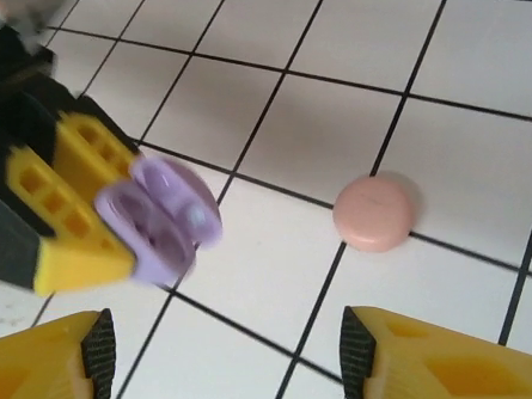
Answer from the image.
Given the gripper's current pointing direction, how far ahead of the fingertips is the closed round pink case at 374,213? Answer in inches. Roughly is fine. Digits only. 7
